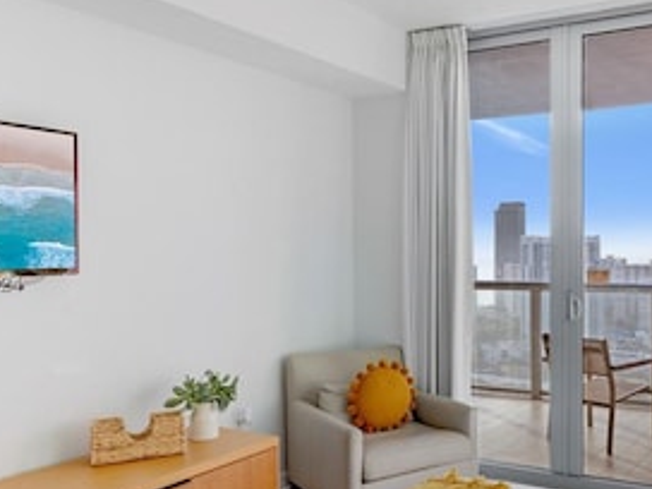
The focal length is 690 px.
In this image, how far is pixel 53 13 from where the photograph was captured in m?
3.14

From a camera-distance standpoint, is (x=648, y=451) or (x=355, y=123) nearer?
(x=648, y=451)

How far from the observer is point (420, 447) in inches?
134

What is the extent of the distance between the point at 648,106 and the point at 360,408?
2.28 metres

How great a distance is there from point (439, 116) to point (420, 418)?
1790 mm

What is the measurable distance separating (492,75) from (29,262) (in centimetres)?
267

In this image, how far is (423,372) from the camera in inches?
164

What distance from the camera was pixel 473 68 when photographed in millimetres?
4206

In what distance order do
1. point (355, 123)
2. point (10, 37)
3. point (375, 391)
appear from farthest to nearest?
point (355, 123) → point (375, 391) → point (10, 37)

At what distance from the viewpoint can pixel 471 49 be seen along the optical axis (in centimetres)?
418

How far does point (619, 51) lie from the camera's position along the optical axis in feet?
12.1

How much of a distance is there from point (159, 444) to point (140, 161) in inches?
50.3

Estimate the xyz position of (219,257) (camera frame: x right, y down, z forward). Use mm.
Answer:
(-506, 78, 3768)

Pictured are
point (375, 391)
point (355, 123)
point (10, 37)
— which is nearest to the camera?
point (10, 37)

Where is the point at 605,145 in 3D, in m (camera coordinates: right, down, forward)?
(1.57, -0.57, 3.66)

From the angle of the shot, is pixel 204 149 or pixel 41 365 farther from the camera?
pixel 204 149

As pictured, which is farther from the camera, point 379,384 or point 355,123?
point 355,123

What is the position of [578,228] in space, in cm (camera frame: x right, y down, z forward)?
(145, -9, 373)

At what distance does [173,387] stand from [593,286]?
226 centimetres

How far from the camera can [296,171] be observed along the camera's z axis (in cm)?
421

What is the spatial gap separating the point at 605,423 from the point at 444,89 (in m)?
2.19

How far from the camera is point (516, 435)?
407cm

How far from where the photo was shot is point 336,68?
386 centimetres
